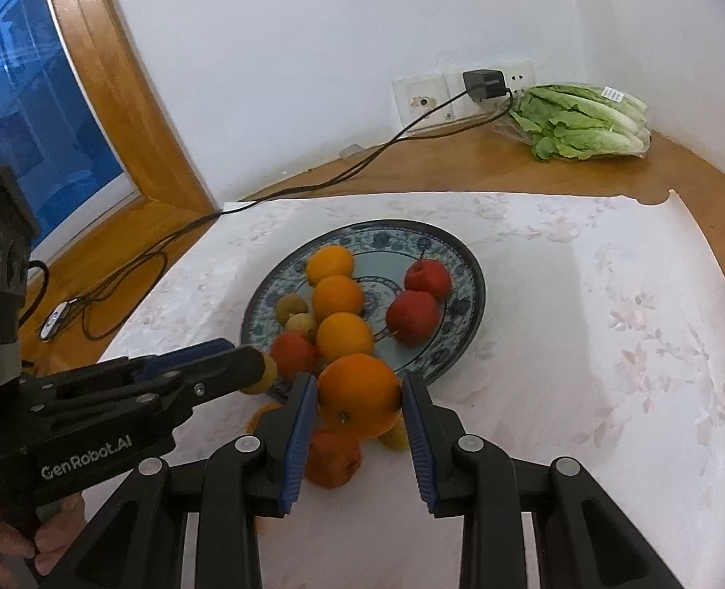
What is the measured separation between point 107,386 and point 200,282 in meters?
0.226

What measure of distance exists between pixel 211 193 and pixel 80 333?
31.9 cm

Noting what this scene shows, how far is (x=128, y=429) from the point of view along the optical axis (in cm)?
7.3

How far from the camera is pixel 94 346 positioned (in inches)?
13.28

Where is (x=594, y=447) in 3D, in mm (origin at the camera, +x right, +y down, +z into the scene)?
(120, 78, 125)

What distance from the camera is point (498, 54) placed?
0.411 meters

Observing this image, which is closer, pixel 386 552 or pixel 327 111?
pixel 386 552

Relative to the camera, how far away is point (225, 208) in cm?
46.7

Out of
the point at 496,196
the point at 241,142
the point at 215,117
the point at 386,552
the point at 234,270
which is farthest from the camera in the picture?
the point at 241,142

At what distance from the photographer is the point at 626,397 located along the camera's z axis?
5.23 inches

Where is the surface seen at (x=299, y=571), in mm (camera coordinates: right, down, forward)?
(-32, 143, 123)

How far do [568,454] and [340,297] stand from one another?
0.165 meters

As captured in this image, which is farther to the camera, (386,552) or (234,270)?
(234,270)

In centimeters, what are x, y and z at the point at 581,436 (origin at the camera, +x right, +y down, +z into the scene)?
(11.4, 7.3, 13.2)

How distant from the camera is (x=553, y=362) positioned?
0.167 m

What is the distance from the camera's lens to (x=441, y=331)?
20.0cm

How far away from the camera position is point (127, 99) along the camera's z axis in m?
0.320

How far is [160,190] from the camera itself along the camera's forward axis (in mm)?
431

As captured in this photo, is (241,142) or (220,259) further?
(241,142)

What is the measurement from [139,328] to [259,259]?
167 millimetres

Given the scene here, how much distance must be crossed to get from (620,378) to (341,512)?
0.172 metres

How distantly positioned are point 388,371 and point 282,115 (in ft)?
1.465

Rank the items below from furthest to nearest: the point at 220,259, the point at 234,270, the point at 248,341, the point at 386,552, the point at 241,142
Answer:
1. the point at 241,142
2. the point at 220,259
3. the point at 234,270
4. the point at 248,341
5. the point at 386,552
